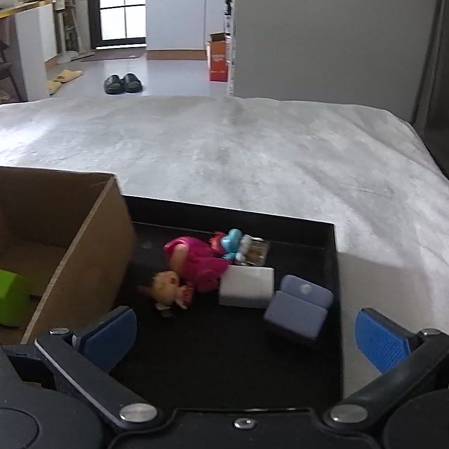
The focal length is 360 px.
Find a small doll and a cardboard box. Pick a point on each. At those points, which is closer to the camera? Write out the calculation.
Small doll: at (167, 290), depth ≈ 29.2 cm
Cardboard box: at (217, 45), depth ≈ 207.8 cm
Comparison: 29.2 < 207.8
Answer: small doll
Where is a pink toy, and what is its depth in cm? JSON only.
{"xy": [191, 257], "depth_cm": 31.2}
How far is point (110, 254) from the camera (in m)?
0.28
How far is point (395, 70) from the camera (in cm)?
151.9
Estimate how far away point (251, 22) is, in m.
1.43
